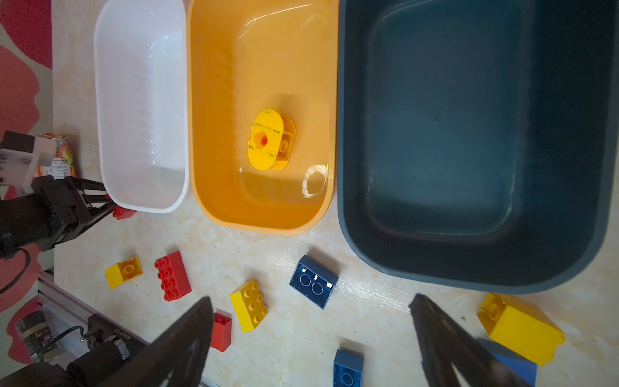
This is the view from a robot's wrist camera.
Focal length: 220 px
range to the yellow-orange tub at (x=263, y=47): 0.268 m
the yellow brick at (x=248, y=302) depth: 0.275 m
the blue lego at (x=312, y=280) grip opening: 0.047 m
